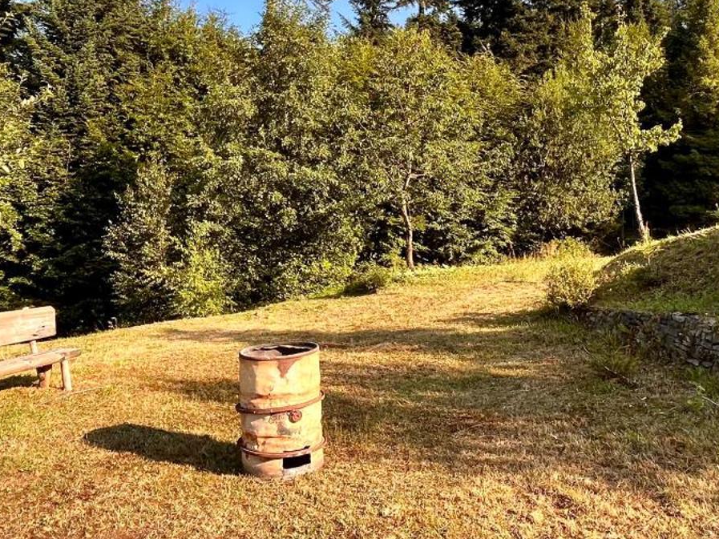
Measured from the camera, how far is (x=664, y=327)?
6.76m

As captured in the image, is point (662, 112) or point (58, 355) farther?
point (662, 112)

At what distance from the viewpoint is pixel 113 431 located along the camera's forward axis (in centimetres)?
587

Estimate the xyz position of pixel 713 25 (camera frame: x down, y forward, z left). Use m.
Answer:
(-8.75, 20.25, -12.64)

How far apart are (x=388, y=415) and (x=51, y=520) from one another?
268cm

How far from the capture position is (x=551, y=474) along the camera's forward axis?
4.34 m

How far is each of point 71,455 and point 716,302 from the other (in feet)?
21.0

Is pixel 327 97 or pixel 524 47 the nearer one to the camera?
pixel 327 97

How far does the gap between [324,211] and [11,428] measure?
396 inches

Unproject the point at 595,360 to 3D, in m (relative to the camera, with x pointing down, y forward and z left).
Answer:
(0.91, 6.78, -2.56)

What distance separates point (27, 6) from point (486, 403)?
77.2 feet

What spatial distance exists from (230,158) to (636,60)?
1203cm

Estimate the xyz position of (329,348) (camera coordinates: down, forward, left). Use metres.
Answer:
(0.98, 8.70, 0.38)

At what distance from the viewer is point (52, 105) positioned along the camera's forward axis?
2029cm

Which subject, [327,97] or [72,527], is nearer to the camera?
[72,527]

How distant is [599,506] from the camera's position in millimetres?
3881

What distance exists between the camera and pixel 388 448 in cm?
505

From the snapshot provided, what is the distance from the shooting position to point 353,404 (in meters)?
6.19

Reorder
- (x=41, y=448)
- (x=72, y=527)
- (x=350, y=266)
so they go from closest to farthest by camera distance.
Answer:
(x=72, y=527) → (x=41, y=448) → (x=350, y=266)

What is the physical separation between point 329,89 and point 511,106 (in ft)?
23.7

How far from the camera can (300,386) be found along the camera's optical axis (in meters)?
4.52

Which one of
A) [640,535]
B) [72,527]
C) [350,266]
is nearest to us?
[640,535]

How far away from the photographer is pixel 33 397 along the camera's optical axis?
705cm
